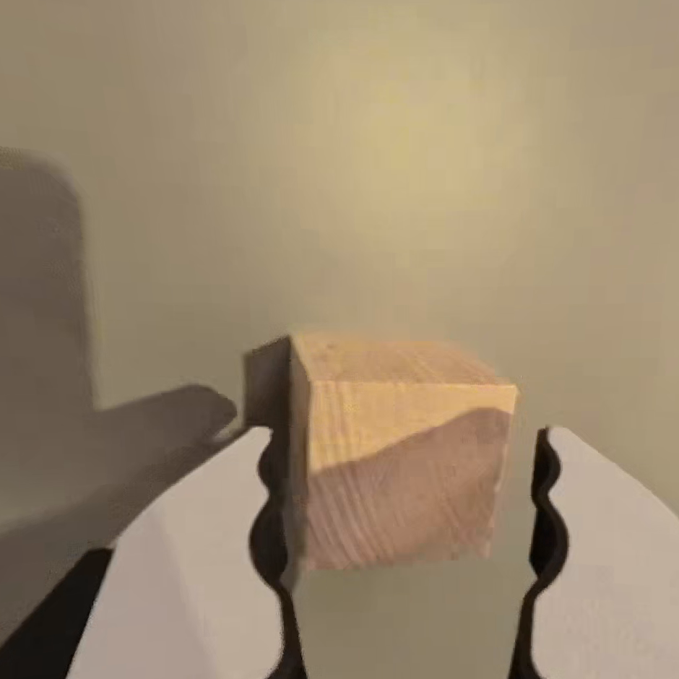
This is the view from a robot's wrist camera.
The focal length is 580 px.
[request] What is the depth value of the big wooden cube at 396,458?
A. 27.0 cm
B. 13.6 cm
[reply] B
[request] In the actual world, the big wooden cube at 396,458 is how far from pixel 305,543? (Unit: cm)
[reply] 3.1 cm
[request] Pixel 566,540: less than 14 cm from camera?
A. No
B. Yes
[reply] B
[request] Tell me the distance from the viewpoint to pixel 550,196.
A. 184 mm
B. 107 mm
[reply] A
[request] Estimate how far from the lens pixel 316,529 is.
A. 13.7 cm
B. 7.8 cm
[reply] A
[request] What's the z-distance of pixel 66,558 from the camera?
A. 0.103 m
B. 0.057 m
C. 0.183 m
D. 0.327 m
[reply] C
